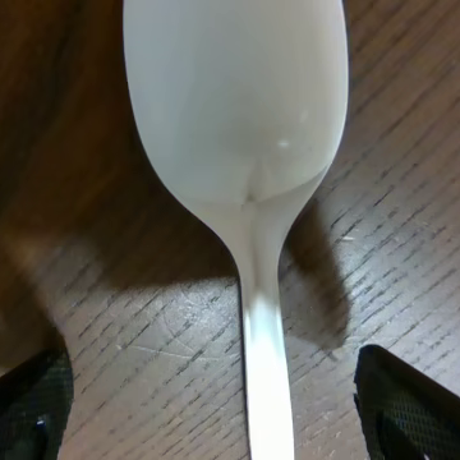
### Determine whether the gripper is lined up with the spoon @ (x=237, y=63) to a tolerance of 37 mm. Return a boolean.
false

